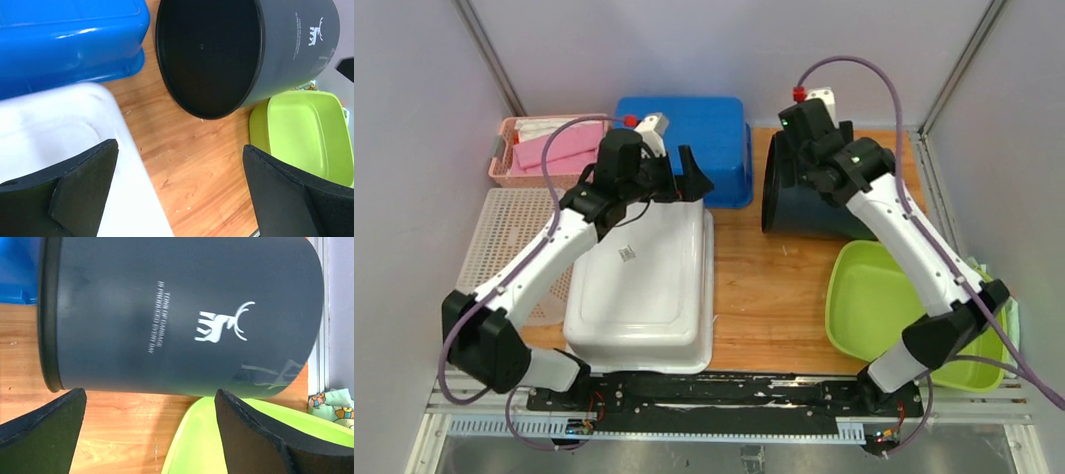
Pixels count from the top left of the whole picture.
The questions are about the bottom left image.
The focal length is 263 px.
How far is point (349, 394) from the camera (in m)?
0.497
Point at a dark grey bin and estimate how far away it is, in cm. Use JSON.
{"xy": [176, 303], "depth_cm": 22.6}
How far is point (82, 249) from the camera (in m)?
0.204
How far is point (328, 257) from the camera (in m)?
0.533
